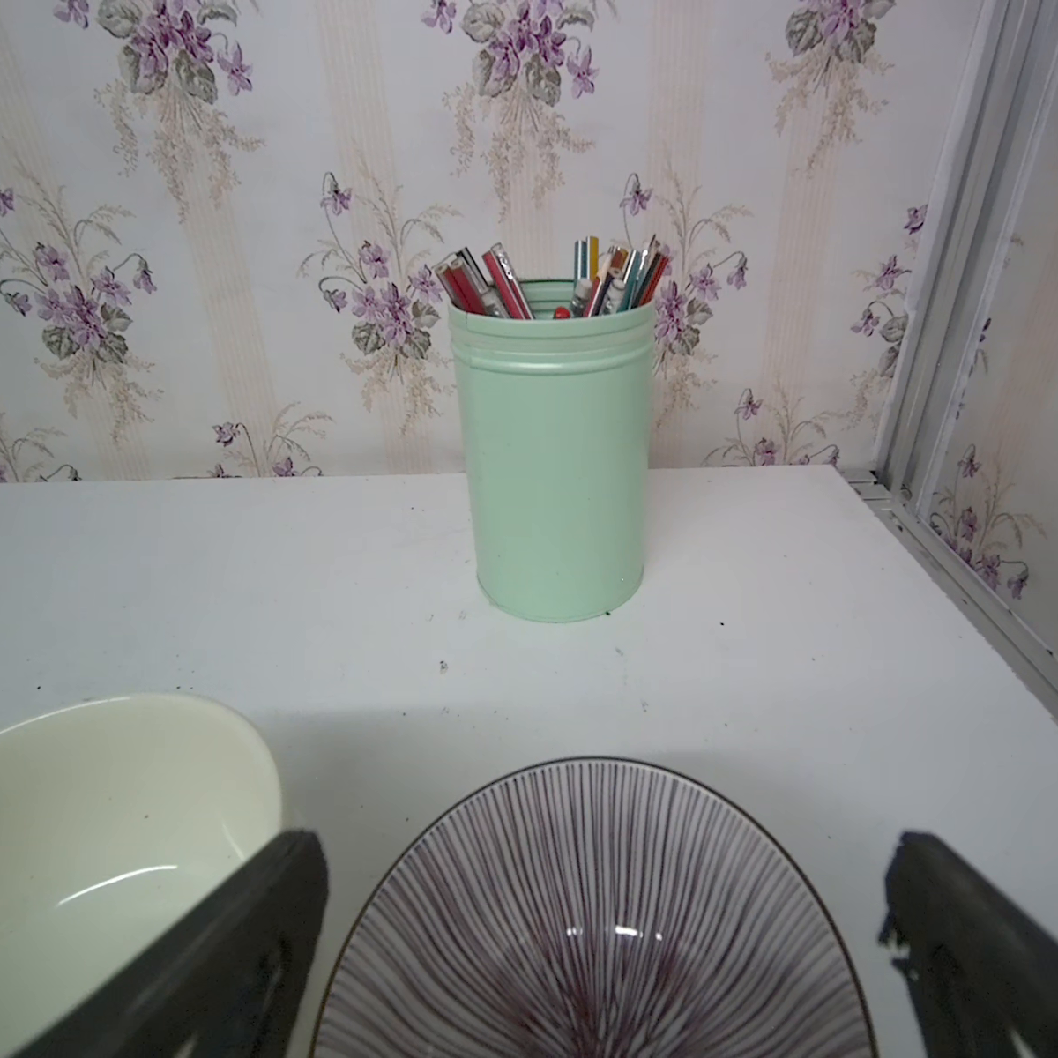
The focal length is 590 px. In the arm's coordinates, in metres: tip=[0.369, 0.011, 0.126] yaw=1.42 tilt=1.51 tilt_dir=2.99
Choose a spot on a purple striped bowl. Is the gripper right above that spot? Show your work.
Purple striped bowl: at (594, 916)
Spot straight below the gripper: below the picture
Gap right in the picture ≈ -0.001 m
Gap up in the picture ≈ 0.038 m
Picture right, in the arm's axes = (cos(yaw), sin(yaw)) = (cos(1.42), sin(1.42)) = (0.150, 0.989)
Picture up, in the arm's axes = (-sin(yaw), cos(yaw)) = (-0.989, 0.150)
Move = gap right · picture right + gap up · picture up = -0.001 · (0.150, 0.989) + 0.038 · (-0.989, 0.150) = (-0.038, 0.005) m
Target = tip + move = (0.369, 0.011) + (-0.038, 0.005) = (0.331, 0.016) m
Distance to move = √((-0.038)² + 0.005²) = 0.038 m
Lined up (within 0.02 m)? 0.038 ≥ 0.02, so no
